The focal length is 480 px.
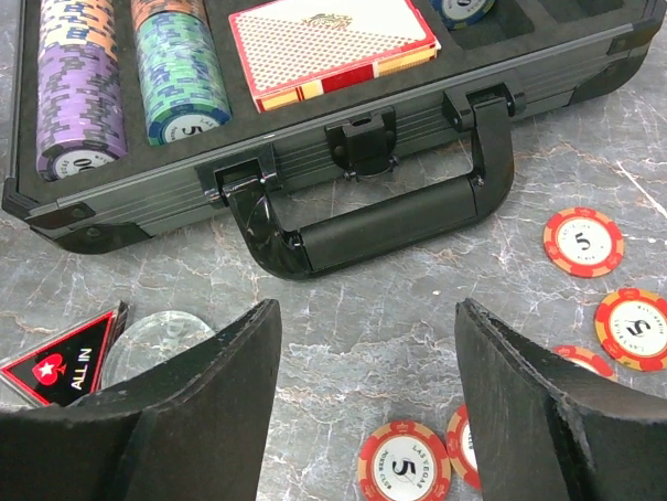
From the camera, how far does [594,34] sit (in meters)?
0.22

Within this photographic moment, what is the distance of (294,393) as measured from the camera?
22.5 cm

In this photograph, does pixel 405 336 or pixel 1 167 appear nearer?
pixel 405 336

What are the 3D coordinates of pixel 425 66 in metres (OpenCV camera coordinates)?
(0.044, -0.088, 0.225)

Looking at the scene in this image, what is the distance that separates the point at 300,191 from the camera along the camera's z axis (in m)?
0.27

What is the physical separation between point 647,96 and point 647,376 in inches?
6.72

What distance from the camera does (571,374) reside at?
0.08 metres

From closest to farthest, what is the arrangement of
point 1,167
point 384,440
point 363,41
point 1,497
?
point 1,497
point 384,440
point 363,41
point 1,167

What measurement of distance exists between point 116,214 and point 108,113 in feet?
0.16

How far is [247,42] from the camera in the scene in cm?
24.0

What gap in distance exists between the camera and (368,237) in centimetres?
23.3

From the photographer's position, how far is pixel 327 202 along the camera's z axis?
26.8cm

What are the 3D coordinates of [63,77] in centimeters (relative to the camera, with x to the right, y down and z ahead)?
(-12.7, -8.1, 23.5)

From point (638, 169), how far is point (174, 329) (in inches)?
10.29

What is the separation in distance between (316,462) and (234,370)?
0.431 feet

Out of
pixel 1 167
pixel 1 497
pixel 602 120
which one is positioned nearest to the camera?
pixel 1 497

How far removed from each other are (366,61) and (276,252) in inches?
3.90

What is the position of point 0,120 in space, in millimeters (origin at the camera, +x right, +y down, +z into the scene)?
(-222, -87, 337)

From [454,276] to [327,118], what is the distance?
0.326 feet

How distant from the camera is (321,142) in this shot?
8.99 inches

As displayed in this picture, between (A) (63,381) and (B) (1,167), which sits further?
(B) (1,167)

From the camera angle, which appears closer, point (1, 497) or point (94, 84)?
point (1, 497)

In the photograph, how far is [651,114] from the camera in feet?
0.87
